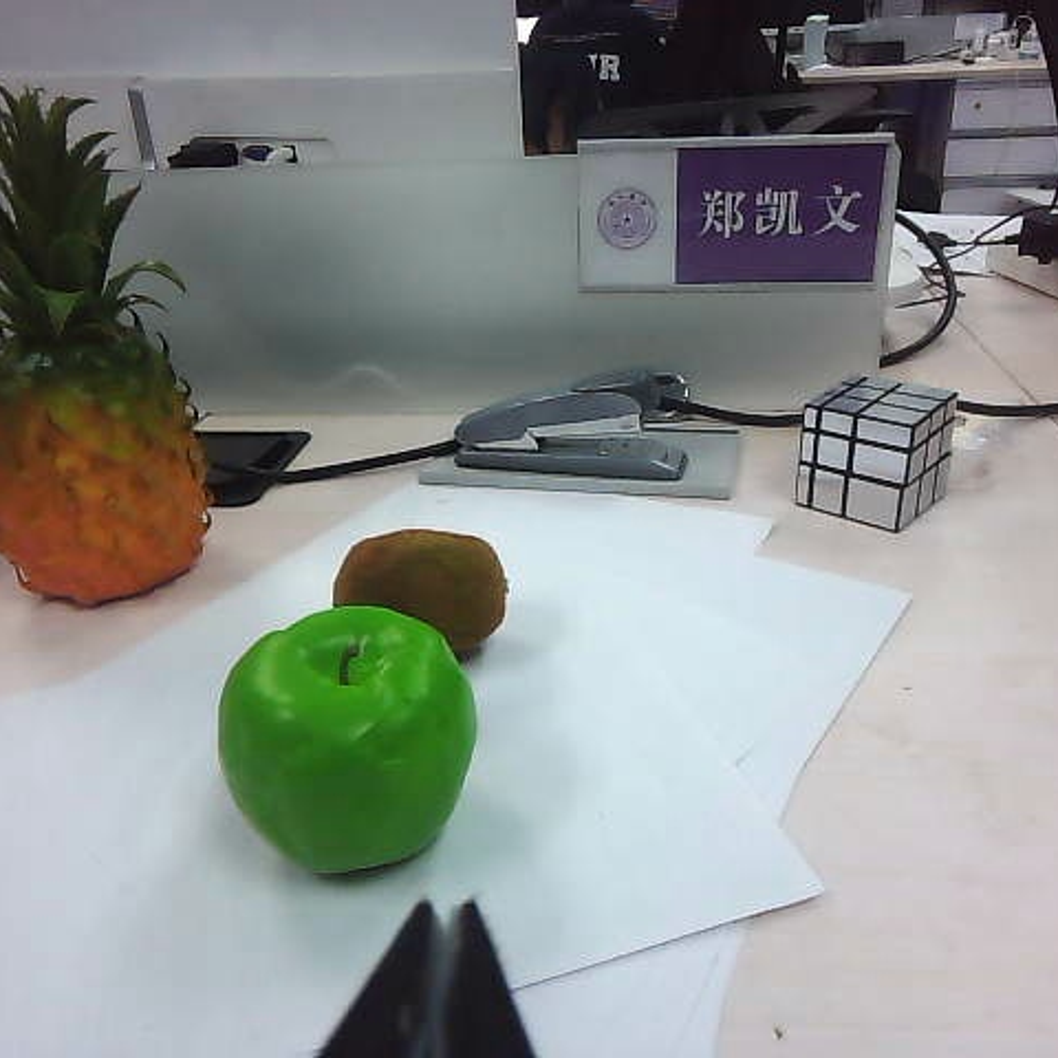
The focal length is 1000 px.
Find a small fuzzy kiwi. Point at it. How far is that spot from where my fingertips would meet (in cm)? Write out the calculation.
Where the fingertips would meet: at (443, 916), depth ≈ 9.6 cm
Small fuzzy kiwi: at (422, 589), depth ≈ 39.1 cm
Forward = object depth − fingertip depth = 39.1 − 9.6 = 29.5 cm
Right of the fingertips ≈ -3.6 cm
Down from the fingertips ≈ -1.2 cm
Total distance = √(forward² + right² + down²) = √(29.5² + (-3.6)² + (-1.2)²) = 29.7 cm
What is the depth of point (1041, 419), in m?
0.626
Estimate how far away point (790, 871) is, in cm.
30.9
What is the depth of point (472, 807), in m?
0.341
